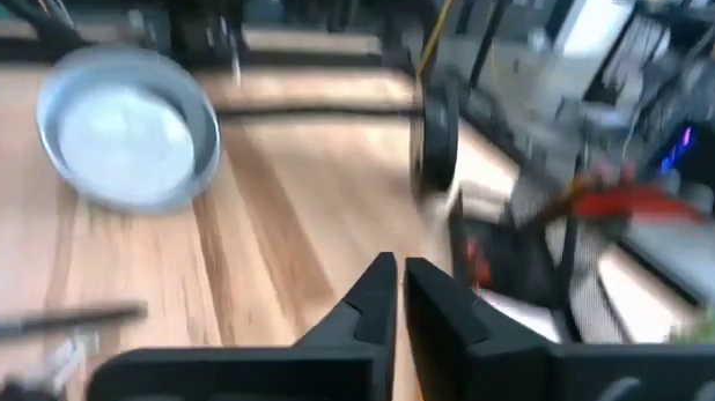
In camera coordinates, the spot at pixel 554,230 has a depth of 339 millimetres.
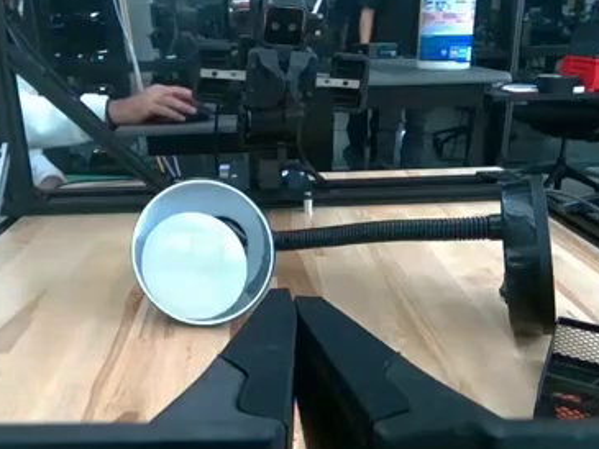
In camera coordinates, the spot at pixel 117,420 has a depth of 338 millimetres.
